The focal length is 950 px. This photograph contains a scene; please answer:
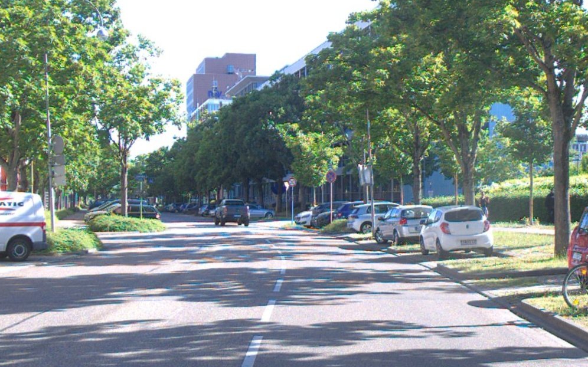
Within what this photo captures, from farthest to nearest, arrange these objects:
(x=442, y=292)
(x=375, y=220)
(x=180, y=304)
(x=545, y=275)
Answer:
(x=375, y=220), (x=545, y=275), (x=442, y=292), (x=180, y=304)

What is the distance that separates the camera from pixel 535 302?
45.9ft

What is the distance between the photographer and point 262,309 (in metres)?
14.2

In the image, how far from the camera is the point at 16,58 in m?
31.8

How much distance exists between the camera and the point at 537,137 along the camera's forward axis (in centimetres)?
4113

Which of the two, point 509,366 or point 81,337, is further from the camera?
point 81,337

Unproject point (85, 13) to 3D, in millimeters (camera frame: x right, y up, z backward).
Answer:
(-7214, 5633, -33809)

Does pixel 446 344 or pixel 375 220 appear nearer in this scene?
pixel 446 344

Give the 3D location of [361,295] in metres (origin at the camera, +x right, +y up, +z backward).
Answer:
(1.17, -1.85, -16.42)

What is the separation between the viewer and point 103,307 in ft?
50.8

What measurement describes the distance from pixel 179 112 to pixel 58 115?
68.8ft

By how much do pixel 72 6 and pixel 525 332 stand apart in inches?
1011

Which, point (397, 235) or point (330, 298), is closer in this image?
point (330, 298)

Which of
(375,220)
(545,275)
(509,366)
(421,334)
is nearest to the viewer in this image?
(509,366)

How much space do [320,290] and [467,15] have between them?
22.1 ft

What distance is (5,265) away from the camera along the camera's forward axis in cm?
2660

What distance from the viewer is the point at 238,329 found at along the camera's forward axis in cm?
1198

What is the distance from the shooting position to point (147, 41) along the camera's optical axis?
57004 millimetres

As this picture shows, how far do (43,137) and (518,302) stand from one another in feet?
77.5

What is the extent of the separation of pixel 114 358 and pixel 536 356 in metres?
4.44

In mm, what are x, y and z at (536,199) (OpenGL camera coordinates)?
(12724, -786, -49407)

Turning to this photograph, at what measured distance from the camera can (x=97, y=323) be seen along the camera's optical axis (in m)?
13.1

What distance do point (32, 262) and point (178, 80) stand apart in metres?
29.0
